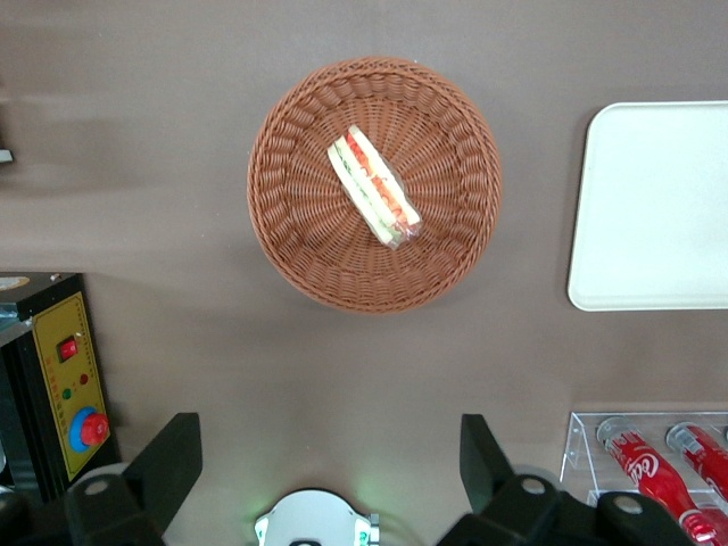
- What's the distance to the spot at pixel 640,454 from the camera position?
- About 604 millimeters.
- In three-dimensional space, how far apart are the spot at pixel 313,135 and the spot at pixel 560,327?
- Looks like 421 millimeters.
- How far away from the viewer does the spot at pixel 639,431 sit?
- Depth: 665 millimeters.
- What depth would a depth sensor at the camera report for the spot at pixel 80,436?
- 581 millimeters or so.
- How far does the spot at pixel 639,431 sit from the spot at pixel 164,404?
- About 719 millimeters, straight-line.
- dist the spot at pixel 640,454 to the spot at pixel 80,436?
- Best guess: 759 millimeters.
- Is the spot at pixel 313,135 farther from the camera than the spot at pixel 164,404, or is it the other way around?
- The spot at pixel 164,404 is the more distant one.
- Where along the depth axis is the spot at pixel 595,530, counting from the camera?
- I'd say 96 millimeters.
